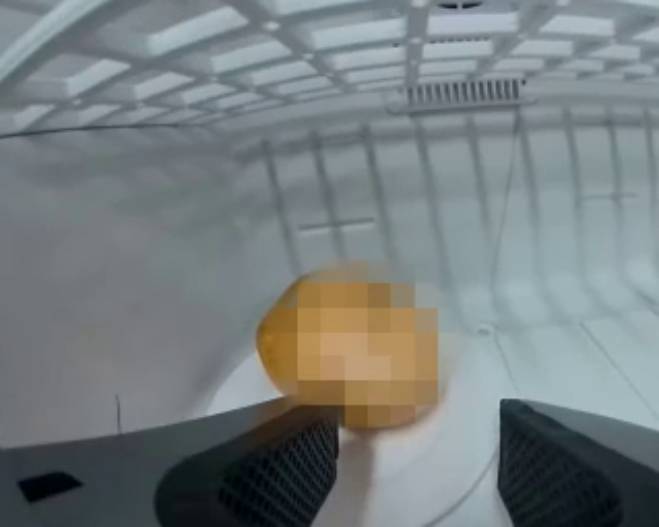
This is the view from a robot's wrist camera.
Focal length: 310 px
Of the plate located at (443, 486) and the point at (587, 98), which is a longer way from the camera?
the point at (587, 98)
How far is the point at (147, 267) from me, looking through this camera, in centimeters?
15.7 cm
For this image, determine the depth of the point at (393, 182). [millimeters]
214 mm
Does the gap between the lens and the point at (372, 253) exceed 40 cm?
no
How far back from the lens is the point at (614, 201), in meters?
0.174 m
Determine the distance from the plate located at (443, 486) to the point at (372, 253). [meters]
0.162 m
